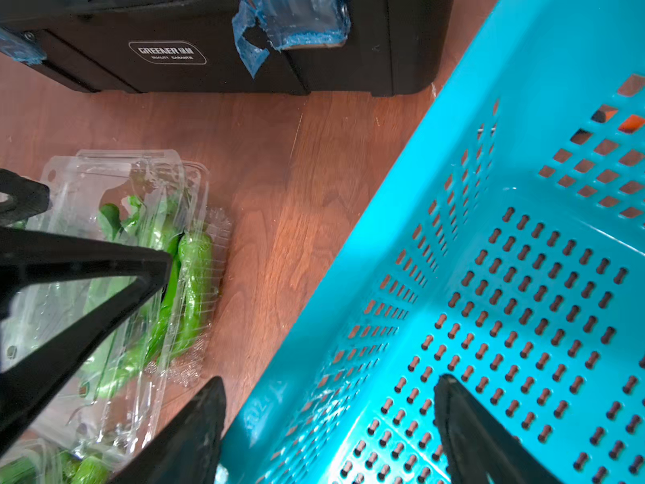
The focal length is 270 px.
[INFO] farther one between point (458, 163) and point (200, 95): point (200, 95)
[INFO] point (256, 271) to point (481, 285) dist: 15.7 cm
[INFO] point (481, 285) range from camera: 16.3 cm
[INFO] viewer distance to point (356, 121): 20.5 cm
